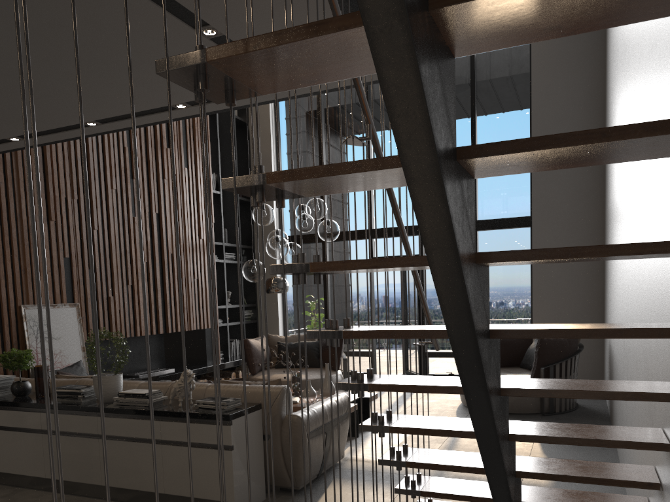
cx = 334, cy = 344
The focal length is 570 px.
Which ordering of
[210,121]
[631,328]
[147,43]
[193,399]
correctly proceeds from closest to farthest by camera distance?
[631,328] → [147,43] → [193,399] → [210,121]

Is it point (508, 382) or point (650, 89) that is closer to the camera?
point (508, 382)

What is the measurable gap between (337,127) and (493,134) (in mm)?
2609

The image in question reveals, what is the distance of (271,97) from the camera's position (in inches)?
136

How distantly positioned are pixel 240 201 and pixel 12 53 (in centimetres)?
740

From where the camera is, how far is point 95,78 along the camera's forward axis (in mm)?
3055

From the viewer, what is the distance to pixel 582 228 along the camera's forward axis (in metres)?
8.12

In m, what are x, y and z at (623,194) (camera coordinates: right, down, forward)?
(2.21, -1.15, 4.40)

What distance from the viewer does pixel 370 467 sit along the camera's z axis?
478 cm

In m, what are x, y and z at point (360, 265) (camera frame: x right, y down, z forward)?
(0.07, -0.23, 1.65)

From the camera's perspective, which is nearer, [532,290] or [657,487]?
[657,487]

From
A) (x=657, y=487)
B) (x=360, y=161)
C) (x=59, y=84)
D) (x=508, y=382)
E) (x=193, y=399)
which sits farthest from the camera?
(x=193, y=399)

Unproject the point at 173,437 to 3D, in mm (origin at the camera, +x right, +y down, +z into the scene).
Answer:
(-1103, 637, 3902)

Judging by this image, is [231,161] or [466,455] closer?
[466,455]

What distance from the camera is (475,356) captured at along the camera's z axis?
5.28 feet

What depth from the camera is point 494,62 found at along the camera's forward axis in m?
8.63

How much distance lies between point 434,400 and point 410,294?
2.77 metres

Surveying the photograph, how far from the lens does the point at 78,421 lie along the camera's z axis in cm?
424

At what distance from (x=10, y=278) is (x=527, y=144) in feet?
18.8

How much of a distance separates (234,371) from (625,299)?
633cm

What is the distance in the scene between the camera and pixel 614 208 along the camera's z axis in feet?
18.1

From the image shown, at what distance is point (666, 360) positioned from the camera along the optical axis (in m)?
2.15

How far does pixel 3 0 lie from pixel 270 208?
3853 millimetres
